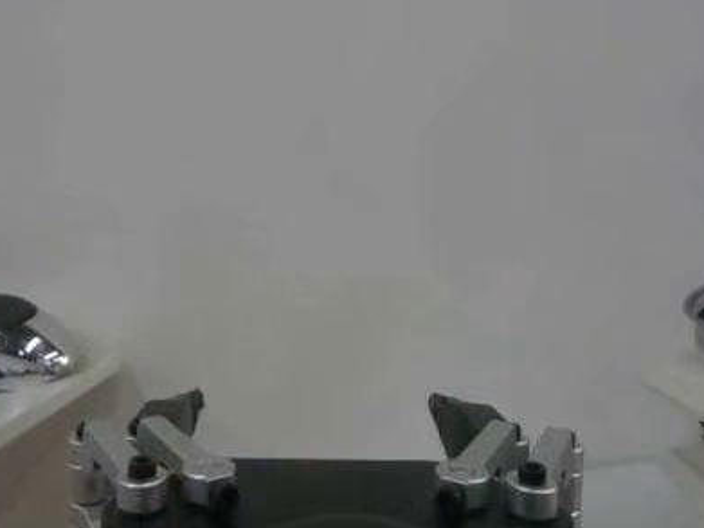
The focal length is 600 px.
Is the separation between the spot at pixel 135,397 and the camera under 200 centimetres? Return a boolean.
true
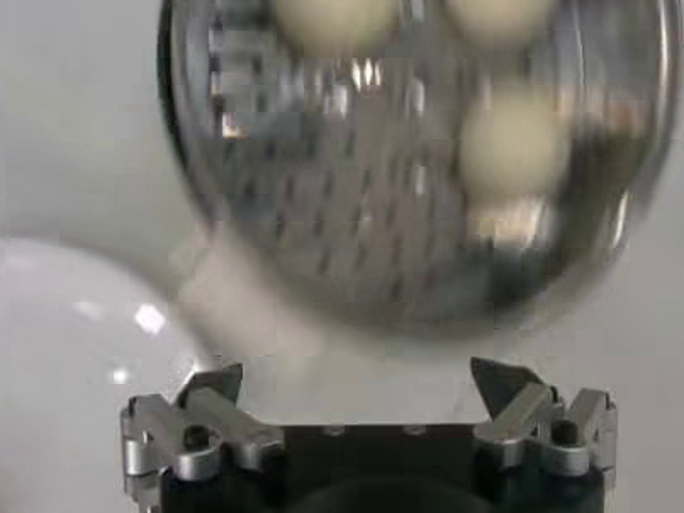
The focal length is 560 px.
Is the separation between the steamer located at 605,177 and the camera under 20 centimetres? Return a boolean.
false
